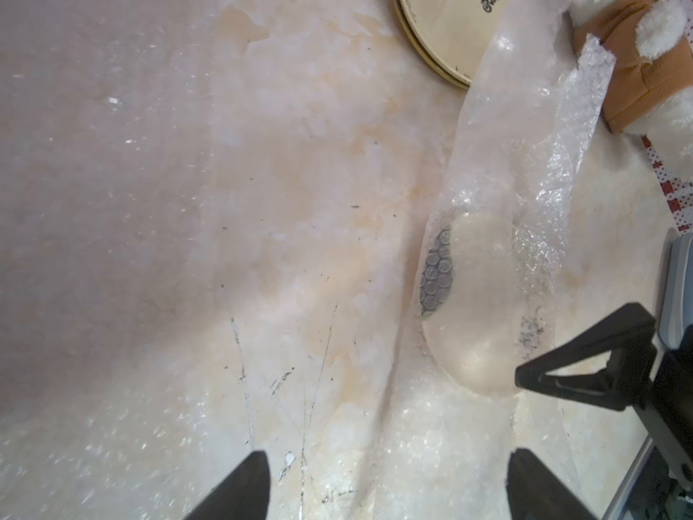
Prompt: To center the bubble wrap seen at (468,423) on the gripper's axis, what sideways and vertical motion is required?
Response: Move the gripper 6.7 centimetres to the right and 12.7 centimetres down.

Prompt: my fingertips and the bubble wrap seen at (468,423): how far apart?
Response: My estimate: 19.1 centimetres.

